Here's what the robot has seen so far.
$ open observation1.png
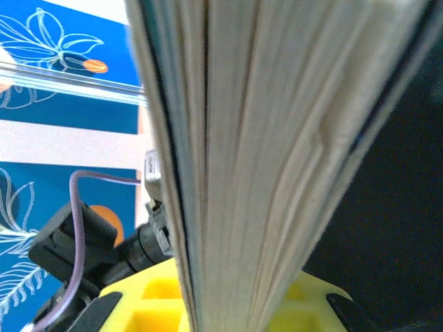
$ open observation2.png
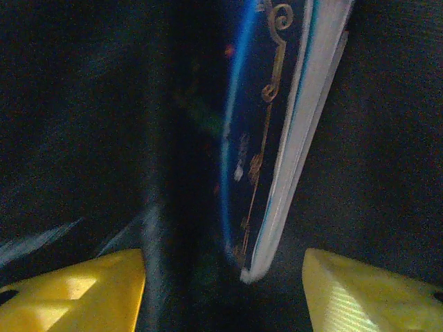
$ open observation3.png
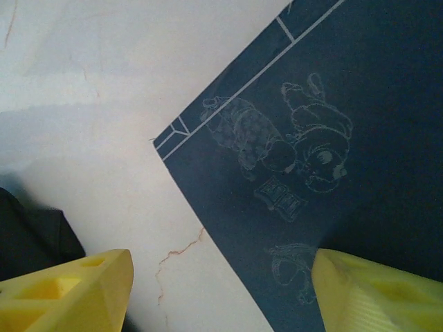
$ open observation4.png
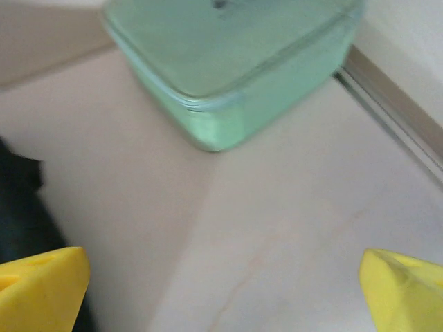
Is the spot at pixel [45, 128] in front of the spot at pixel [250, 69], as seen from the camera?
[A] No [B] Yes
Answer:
A
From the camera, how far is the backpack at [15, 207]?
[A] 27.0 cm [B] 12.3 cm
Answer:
A
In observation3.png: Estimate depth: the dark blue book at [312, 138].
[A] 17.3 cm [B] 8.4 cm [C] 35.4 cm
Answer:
B
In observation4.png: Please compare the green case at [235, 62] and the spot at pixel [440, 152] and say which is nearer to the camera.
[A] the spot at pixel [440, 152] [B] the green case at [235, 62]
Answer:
B
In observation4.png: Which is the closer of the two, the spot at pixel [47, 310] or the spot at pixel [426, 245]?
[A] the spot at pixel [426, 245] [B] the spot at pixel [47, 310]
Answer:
B
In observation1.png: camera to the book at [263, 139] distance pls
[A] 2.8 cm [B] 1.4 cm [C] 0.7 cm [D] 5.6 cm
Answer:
D
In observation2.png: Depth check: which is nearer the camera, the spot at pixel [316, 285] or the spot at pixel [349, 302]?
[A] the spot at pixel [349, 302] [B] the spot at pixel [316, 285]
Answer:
A
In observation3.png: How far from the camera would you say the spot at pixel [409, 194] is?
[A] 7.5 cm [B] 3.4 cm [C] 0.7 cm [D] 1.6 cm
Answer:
A
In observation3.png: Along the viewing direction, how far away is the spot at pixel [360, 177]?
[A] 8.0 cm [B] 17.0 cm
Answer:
A
